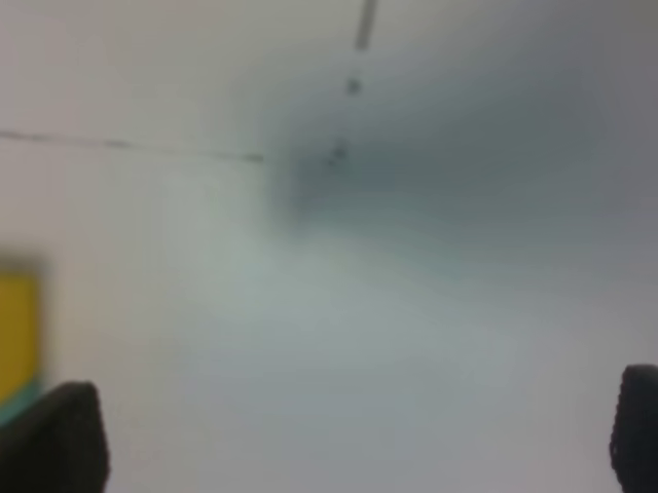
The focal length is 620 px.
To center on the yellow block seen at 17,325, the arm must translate left.
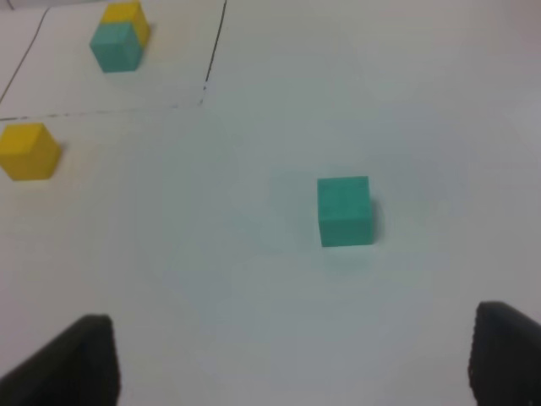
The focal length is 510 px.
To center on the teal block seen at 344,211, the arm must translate right.
